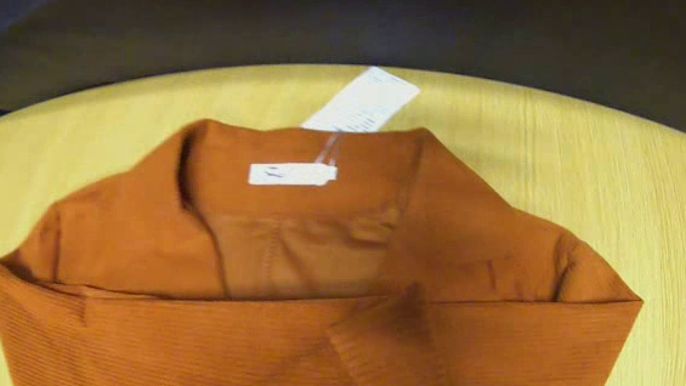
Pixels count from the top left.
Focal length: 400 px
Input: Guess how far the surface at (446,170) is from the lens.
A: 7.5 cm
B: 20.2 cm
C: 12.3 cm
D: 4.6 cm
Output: B: 20.2 cm
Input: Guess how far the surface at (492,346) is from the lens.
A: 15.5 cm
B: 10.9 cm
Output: A: 15.5 cm
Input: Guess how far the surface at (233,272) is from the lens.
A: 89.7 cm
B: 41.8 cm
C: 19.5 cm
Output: C: 19.5 cm
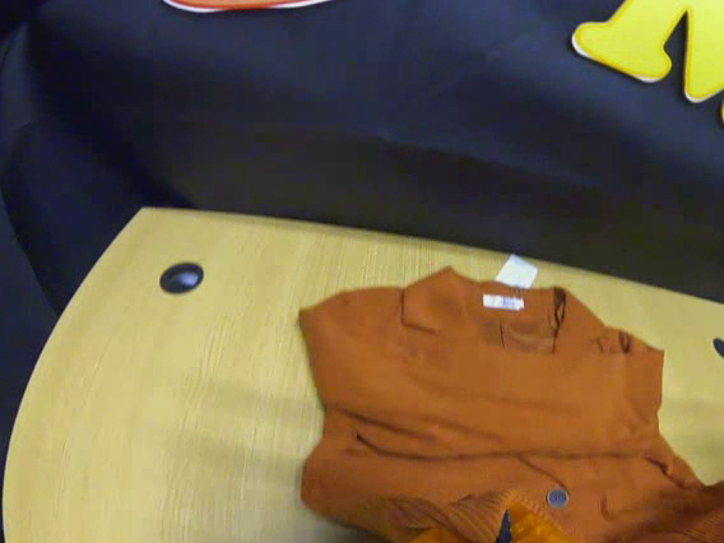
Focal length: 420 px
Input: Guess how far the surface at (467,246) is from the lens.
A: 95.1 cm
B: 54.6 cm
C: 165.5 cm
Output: B: 54.6 cm
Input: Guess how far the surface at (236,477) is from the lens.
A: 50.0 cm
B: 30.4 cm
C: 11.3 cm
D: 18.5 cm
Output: B: 30.4 cm
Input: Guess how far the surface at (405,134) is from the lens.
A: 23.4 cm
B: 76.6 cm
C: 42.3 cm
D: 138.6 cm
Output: C: 42.3 cm
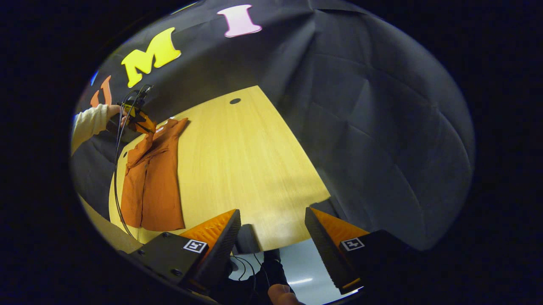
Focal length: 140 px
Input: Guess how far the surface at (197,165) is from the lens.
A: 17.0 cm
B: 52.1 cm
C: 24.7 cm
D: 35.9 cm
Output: D: 35.9 cm
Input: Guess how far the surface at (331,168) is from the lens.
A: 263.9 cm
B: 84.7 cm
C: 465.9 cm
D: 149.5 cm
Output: B: 84.7 cm
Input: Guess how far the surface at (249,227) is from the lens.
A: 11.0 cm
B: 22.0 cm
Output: B: 22.0 cm
